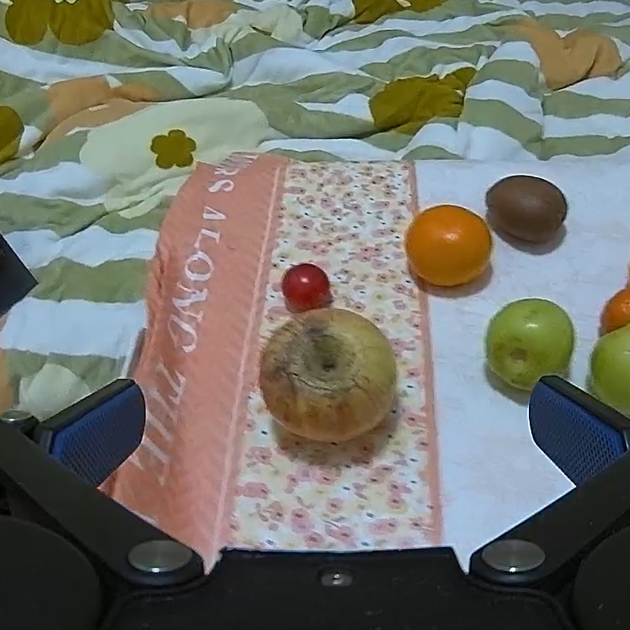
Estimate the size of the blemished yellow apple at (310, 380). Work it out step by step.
Actual span: about 7.0 cm
Edge pixels: (261, 393), (395, 359)
Span in pixels = sqrt((395 - 261)^2 + (393 - 359)^2) = 138 px
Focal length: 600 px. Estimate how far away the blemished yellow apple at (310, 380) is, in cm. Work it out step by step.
Depth = focal length * actual span / span in pixels = 600 * 7.0 / 138 = 30.4 cm
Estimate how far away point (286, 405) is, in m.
0.288
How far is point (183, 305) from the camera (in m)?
0.394
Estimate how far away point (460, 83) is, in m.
0.969
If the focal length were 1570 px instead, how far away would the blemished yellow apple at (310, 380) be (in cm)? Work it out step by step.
Depth = focal length * actual span / span in pixels = 1570 * 7.0 / 138 = 79.6 cm
